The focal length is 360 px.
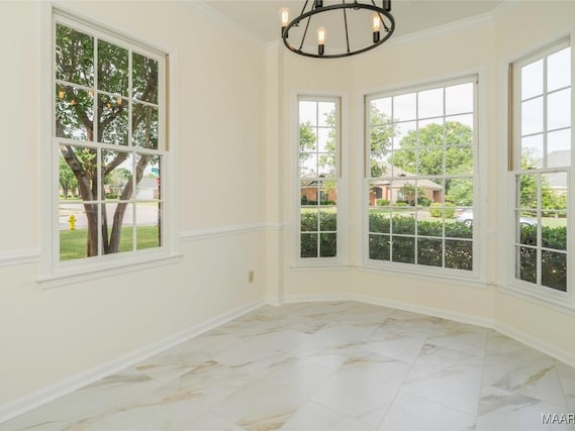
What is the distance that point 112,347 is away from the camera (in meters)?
2.67

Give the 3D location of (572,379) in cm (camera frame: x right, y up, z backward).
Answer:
(204, -117, -261)

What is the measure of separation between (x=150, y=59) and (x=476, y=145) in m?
3.25

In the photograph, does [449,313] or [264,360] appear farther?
[449,313]

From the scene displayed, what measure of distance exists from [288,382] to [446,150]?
9.54ft

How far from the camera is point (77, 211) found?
8.17ft

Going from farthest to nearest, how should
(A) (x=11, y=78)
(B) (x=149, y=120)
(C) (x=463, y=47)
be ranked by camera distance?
(C) (x=463, y=47) > (B) (x=149, y=120) > (A) (x=11, y=78)

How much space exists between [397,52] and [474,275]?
261 cm

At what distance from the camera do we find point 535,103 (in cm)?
322

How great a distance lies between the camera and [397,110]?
425 cm

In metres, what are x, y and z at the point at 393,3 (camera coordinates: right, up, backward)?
(1.00, 2.01, -3.44)

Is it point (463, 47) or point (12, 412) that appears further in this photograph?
point (463, 47)

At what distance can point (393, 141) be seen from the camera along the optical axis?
429 centimetres

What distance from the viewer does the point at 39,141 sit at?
7.27ft

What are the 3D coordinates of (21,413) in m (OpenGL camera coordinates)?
(-1.59, -1.18, -2.14)

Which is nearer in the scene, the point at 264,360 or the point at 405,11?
the point at 264,360

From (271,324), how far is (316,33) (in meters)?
3.16

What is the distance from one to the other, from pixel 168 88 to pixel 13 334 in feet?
7.04

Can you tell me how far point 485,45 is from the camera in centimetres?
363

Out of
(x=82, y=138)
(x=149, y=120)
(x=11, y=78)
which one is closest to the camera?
(x=11, y=78)

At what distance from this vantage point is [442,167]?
398cm

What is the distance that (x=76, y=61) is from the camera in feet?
8.19

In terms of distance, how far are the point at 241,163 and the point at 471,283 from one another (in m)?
2.75
